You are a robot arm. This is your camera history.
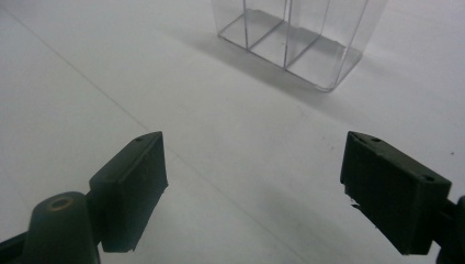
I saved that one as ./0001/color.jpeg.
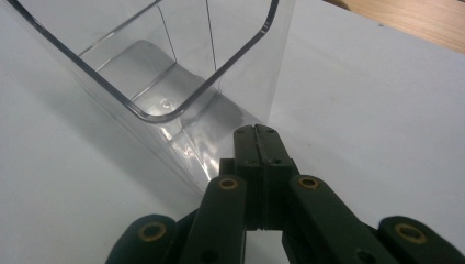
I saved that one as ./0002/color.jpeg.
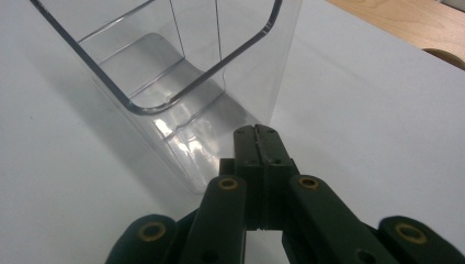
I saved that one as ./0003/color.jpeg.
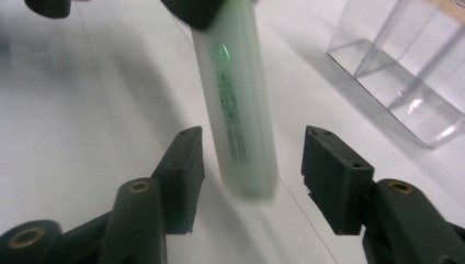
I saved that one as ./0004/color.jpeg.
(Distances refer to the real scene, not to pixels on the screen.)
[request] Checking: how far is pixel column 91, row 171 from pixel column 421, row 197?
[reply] Approximately 7.0 inches.
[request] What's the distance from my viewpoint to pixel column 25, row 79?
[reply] It's about 8.2 inches away.
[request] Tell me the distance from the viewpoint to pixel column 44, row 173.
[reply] Its depth is about 6.4 inches.
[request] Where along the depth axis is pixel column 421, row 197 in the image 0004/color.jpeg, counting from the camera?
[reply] Looks like 2.4 inches.
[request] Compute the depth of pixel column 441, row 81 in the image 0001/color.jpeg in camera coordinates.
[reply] About 7.3 inches.
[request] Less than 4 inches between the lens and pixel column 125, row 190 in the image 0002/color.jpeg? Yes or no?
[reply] no
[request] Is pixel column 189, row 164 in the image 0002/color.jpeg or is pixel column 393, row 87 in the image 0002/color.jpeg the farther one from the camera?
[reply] Pixel column 393, row 87 in the image 0002/color.jpeg sits farther back.
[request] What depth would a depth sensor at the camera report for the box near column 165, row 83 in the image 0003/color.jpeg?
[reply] It's 6.6 inches away.
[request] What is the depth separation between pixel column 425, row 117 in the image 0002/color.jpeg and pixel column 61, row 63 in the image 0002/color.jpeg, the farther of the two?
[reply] Pixel column 61, row 63 in the image 0002/color.jpeg is 1.2 inches farther back.
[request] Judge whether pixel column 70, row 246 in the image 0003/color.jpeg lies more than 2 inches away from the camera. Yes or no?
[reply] yes
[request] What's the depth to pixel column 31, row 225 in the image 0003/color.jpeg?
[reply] Around 5.0 inches.
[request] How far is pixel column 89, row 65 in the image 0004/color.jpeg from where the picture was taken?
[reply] 8.7 inches.
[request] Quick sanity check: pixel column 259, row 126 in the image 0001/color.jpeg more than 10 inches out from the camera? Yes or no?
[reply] no
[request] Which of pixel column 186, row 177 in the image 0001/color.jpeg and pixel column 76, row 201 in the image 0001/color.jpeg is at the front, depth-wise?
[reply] Pixel column 76, row 201 in the image 0001/color.jpeg is closer to the camera.
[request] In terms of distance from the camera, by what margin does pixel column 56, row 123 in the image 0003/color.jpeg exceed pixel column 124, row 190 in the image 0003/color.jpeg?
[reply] It's 0.8 inches deeper.
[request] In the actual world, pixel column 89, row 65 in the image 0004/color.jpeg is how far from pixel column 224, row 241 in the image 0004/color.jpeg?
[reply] Estimated: 7.8 inches.
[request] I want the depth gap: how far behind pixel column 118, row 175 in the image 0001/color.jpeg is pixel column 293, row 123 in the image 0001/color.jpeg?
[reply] Just about 4.4 inches.
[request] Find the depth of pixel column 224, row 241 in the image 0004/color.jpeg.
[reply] Estimated at 5.6 inches.
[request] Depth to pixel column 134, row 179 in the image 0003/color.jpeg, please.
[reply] It's roughly 5.4 inches from the lens.
